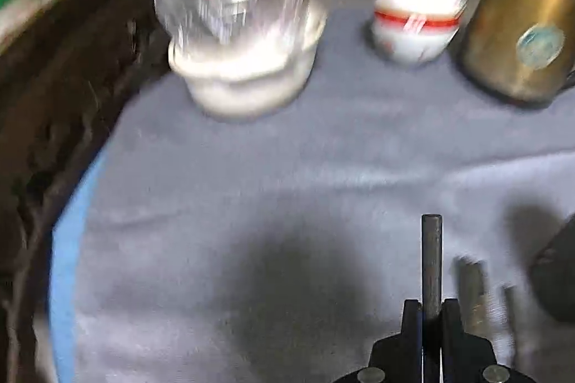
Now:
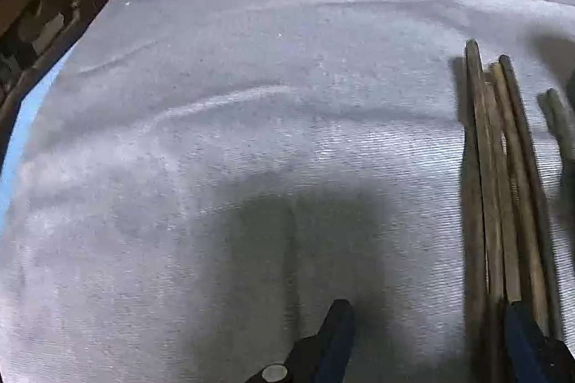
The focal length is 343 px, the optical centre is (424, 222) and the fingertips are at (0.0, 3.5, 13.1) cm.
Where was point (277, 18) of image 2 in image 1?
[294, 208]
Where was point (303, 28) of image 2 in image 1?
[315, 223]
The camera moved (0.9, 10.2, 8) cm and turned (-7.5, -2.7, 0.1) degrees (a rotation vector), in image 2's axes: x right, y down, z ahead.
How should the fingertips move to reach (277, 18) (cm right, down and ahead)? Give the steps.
Same point in image 1: (294, 208)
Lens distortion: too large to triangulate
Depth by eye ≈ 20.6 cm
Right of the camera ≈ -11.1 cm
Down from the camera ≈ -15.3 cm
Offset = (right, down, depth) - fingertips = (-11.1, -15.3, 20.6) - (0.0, 3.5, 13.1) = (-11.1, -18.8, 7.5) cm
Would closing now pinch that exact spot? no
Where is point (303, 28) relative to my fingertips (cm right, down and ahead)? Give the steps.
Same point in image 1: (315, 223)
Lens distortion: too large to triangulate
Depth by eye ≈ 20.3 cm
Right of the camera ≈ -8.6 cm
Down from the camera ≈ -13.8 cm
Offset = (right, down, depth) - fingertips = (-8.6, -13.8, 20.3) - (0.0, 3.5, 13.1) = (-8.6, -17.3, 7.2) cm
Would closing now pinch that exact spot? no
